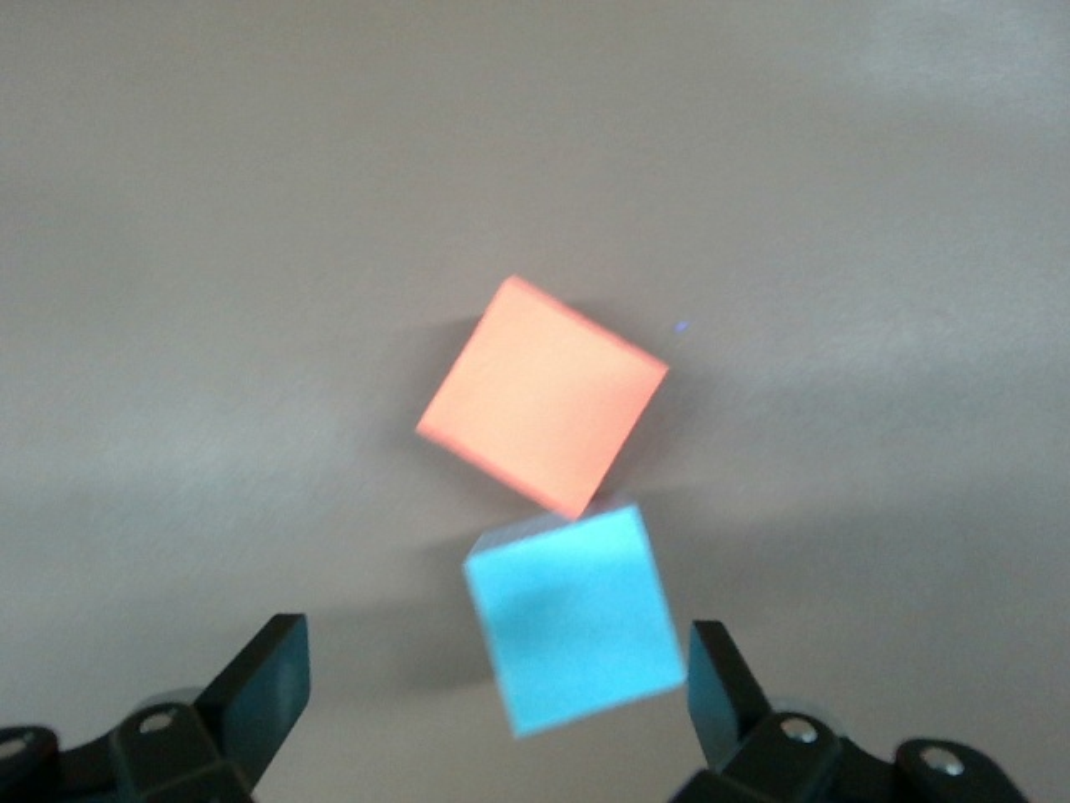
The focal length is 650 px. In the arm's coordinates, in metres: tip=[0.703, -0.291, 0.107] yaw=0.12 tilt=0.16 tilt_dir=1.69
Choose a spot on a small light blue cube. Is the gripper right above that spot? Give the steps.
Small light blue cube: pixel (575, 614)
Where the gripper would land: (510, 606)
Gap right in the image ≈ 0.022 m
Gap up in the image ≈ -0.003 m
Image right, in the arm's axes = (cos(yaw), sin(yaw)) = (cos(0.12), sin(0.12)) = (0.993, 0.120)
Image up, in the arm's axes = (-sin(yaw), cos(yaw)) = (-0.120, 0.993)
Move = gap right × image right + gap up × image up = 0.022 × (0.993, 0.120) + (-0.003) × (-0.120, 0.993) = (0.022, 0.000) m
Target = tip + move = (0.703, -0.291) + (0.022, 0.000) = (0.725, -0.291) m
Distance to move = √(0.022² + 0.000²) = 0.022 m
Lined up (within 0.02 m)? 0.022 ≥ 0.02, so no
